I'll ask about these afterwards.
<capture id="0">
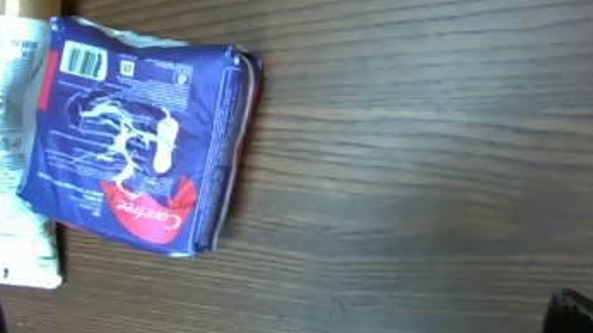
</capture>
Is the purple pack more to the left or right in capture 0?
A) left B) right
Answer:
A
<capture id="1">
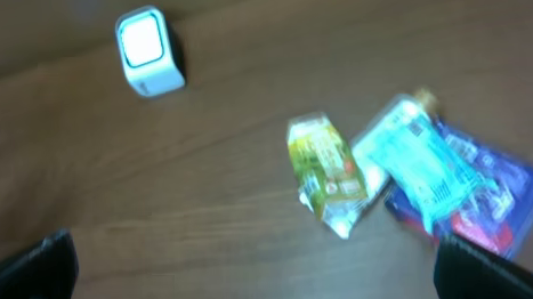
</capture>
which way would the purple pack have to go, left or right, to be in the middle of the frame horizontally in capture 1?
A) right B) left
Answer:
B
